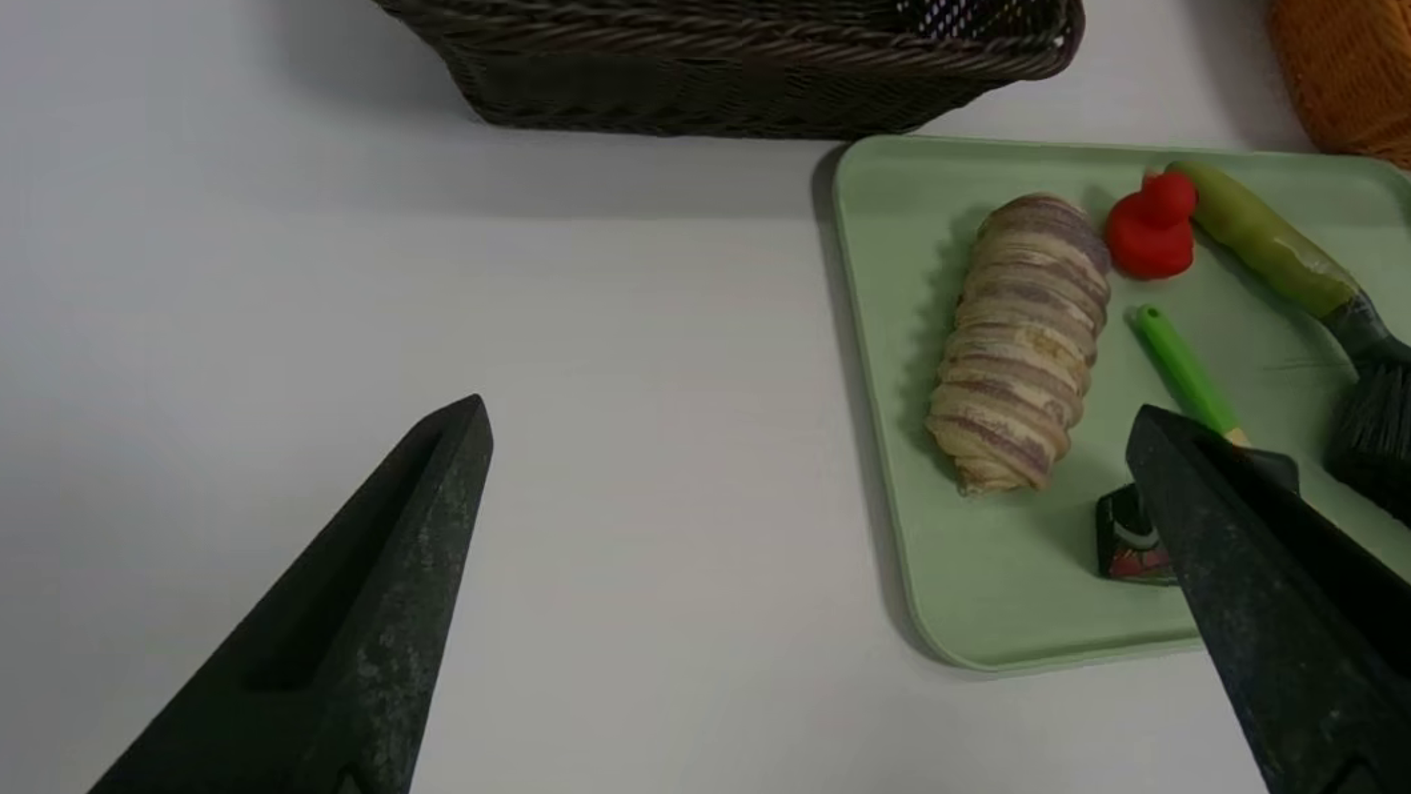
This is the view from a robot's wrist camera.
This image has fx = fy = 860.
To grasp the red knob-shaped toy seen at 1147,233, what opening width is needed?
[1] 0.8 inches [2] 1.7 inches
-> 2
